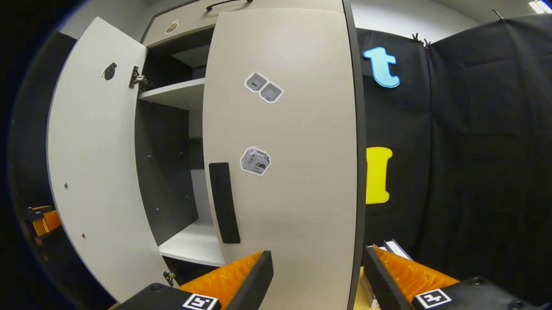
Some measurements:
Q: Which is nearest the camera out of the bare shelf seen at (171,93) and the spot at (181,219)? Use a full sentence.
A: Looking at the bare shelf seen at (171,93) and the spot at (181,219), the camera sits closer to the bare shelf seen at (171,93).
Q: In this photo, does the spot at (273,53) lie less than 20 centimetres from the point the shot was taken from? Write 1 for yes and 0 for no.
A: 0
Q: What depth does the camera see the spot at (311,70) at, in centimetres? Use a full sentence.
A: Measured from the camera, the spot at (311,70) is 32.3 centimetres away.
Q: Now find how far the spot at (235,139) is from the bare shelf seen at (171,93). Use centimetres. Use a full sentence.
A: In the real scene, the bare shelf seen at (171,93) and the spot at (235,139) are separated by 24.1 centimetres, point to point.
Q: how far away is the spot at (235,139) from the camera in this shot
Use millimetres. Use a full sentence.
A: The distance from the camera to the spot at (235,139) is 339 millimetres.
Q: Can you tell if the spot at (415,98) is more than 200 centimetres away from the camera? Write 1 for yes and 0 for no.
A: 0
